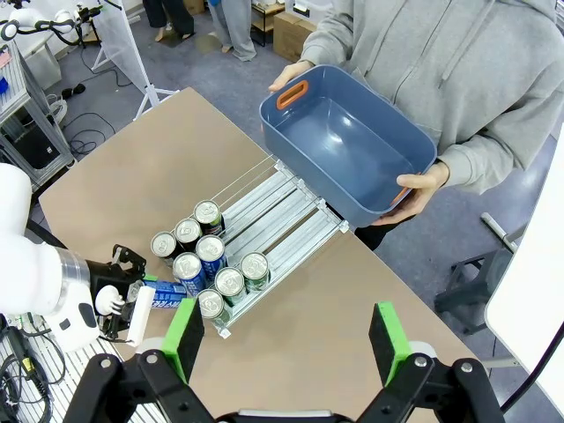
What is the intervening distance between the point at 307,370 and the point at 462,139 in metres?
0.572

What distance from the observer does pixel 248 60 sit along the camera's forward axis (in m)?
2.228

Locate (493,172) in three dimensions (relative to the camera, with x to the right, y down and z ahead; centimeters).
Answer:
(42.0, -9.3, 52.1)

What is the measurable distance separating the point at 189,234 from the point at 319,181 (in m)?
0.267

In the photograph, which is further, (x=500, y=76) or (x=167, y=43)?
(x=167, y=43)

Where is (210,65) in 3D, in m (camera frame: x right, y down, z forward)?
(-0.542, -1.183, 2.203)

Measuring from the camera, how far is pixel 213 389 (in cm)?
58.9

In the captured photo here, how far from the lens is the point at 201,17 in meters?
2.528

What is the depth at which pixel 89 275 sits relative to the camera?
34.0 centimetres

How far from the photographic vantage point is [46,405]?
0.617 m

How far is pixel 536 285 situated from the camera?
69.9 centimetres

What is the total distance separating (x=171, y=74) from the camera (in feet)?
7.091

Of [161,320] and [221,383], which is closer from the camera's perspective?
[221,383]

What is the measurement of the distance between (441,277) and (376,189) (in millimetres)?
1346

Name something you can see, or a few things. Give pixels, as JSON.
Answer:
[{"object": "clear three-lane plastic dispenser", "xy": [280, 231]}]

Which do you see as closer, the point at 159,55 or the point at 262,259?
the point at 262,259

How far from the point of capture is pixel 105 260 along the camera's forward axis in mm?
693

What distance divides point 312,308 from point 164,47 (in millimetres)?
2580
